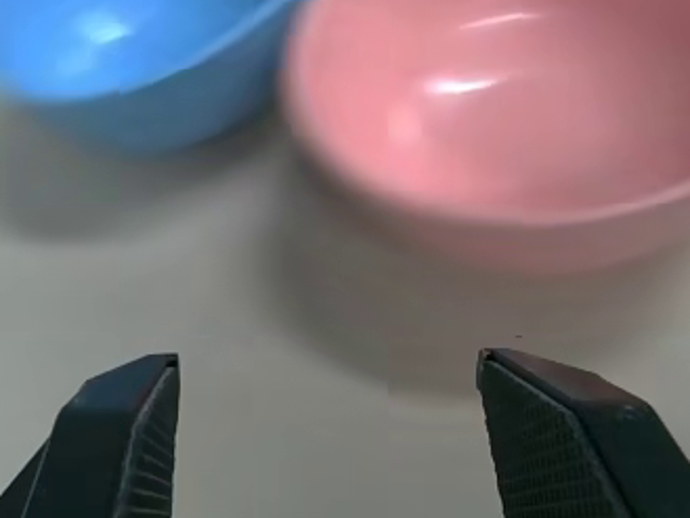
Does the photo show a pink bowl? Reply YES or NO.

YES.

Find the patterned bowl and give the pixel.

Not in the image.

